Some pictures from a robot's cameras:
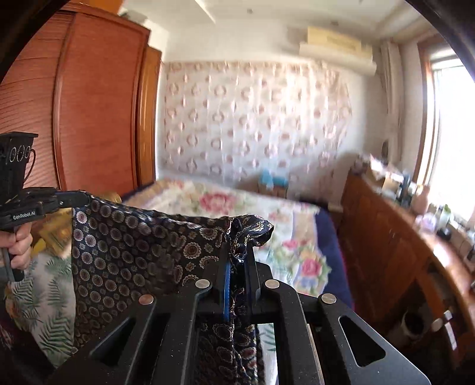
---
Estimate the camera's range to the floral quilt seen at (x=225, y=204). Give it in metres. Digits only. 1.41
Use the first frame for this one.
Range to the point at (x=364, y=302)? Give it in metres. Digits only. 1.10
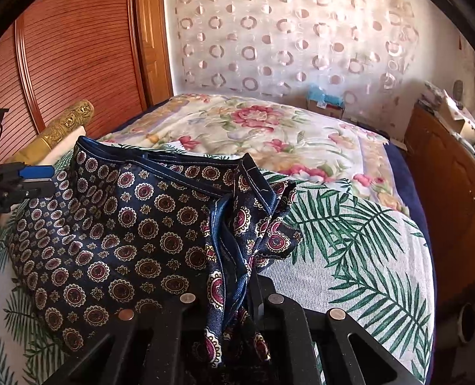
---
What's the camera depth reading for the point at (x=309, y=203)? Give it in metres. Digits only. 0.19
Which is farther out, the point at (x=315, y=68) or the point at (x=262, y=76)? point at (x=262, y=76)
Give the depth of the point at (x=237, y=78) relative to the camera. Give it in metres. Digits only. 1.84
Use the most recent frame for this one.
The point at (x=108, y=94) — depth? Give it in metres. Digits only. 0.91
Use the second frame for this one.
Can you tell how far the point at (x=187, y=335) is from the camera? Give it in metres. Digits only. 0.06
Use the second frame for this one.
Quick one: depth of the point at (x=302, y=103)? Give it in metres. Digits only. 1.76
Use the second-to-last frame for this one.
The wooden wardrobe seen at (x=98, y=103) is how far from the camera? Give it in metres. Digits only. 0.81
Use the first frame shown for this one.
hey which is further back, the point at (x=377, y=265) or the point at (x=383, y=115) point at (x=383, y=115)
